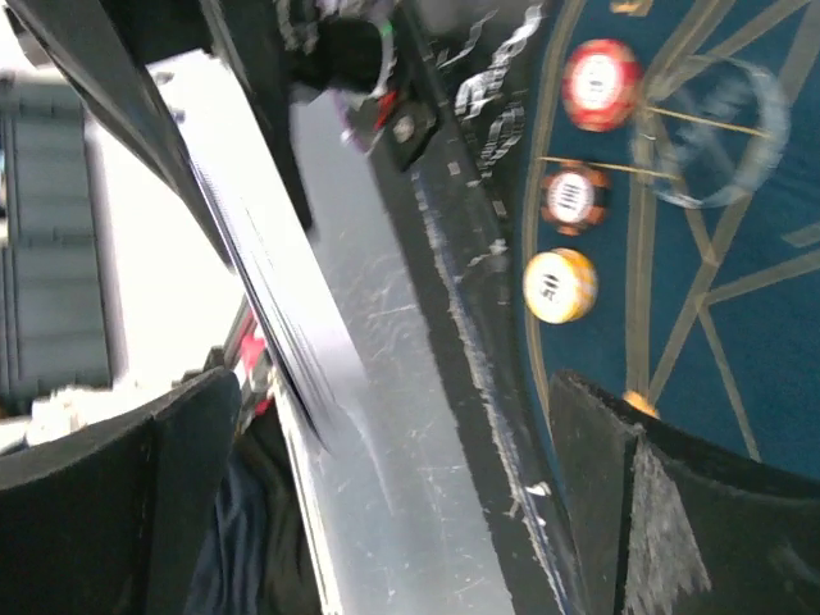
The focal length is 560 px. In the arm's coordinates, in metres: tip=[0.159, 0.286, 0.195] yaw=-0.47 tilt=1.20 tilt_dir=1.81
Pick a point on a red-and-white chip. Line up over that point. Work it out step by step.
Red-and-white chip: pixel (601, 77)
Going straight down, the gripper lands at: (742, 332)
Error right in the image ≈ -0.068 m
Error up in the image ≈ 0.123 m
Image right, in the arm's axes = (cos(yaw), sin(yaw)) = (cos(-0.47), sin(-0.47)) = (0.892, -0.453)
Image up, in the arm's axes = (-sin(yaw), cos(yaw)) = (0.453, 0.892)
Move = error right * image right + error up * image up = -0.068 * (0.892, -0.453) + 0.123 * (0.453, 0.892) = (-0.005, 0.141) m
New position = tip + move = (0.159, 0.286) + (-0.005, 0.141) = (0.154, 0.427) m
Length of the move = sqrt((-0.005)^2 + 0.141^2) = 0.141 m
Already lined up (within 0.02 m)? 0.141 >= 0.02, so no
